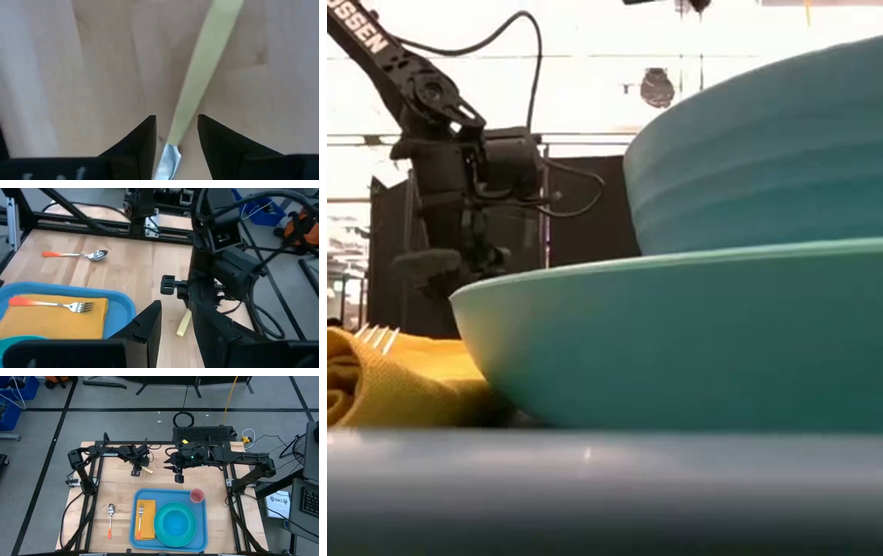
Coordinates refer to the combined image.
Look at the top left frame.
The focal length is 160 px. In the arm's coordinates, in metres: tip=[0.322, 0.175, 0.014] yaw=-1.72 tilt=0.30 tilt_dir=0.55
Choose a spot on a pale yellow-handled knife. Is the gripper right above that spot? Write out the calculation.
Pale yellow-handled knife: pixel (199, 75)
Where the gripper would land: (176, 118)
Offset right in the image ~ 0.016 m
Offset up in the image ~ 0.030 m
Image right, in the arm's axes = (cos(yaw), sin(yaw)) = (cos(-1.72), sin(-1.72)) = (-0.149, -0.989)
Image up, in the arm's axes = (-sin(yaw), cos(yaw)) = (0.989, -0.149)
Move = offset right * image right + offset up * image up = 0.016 * (-0.149, -0.989) + 0.030 * (0.989, -0.149) = (0.027, -0.020) m
Target = tip + move = (0.322, 0.175) + (0.027, -0.020) = (0.349, 0.155) m
Distance to move = sqrt(0.027**2 + (-0.020)**2) = 0.034 m
Lined up (within 0.02 m)? 0.034 >= 0.02, so no
